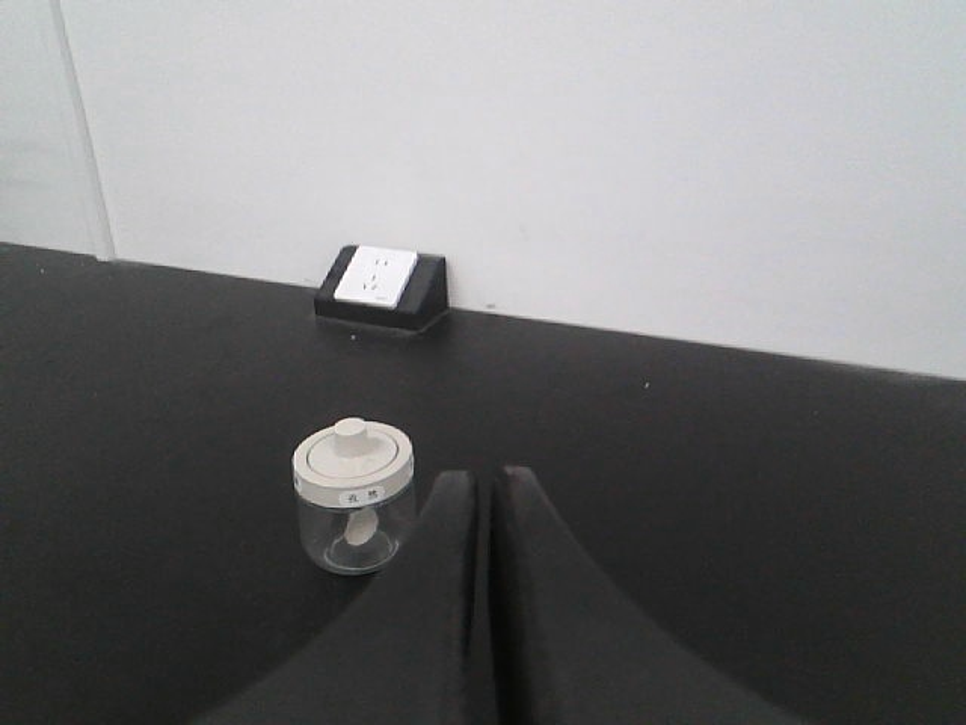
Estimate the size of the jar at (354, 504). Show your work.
Real span ≈ 10.5 cm
Endpoints: (350, 418), (358, 572)
Span in pixels = √((358 - 350)² + (572 - 418)²) = 154 px
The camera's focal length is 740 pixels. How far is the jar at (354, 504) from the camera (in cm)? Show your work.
Distance = focal length × real span / span in pixels = 740 × 10.5 / 154 = 50.5 cm
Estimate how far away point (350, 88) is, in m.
0.89
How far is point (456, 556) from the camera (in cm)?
9.2
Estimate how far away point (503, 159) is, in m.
0.85
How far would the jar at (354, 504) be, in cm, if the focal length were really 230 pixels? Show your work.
Distance = focal length × real span / span in pixels = 230 × 10.5 / 154 = 15.7 cm
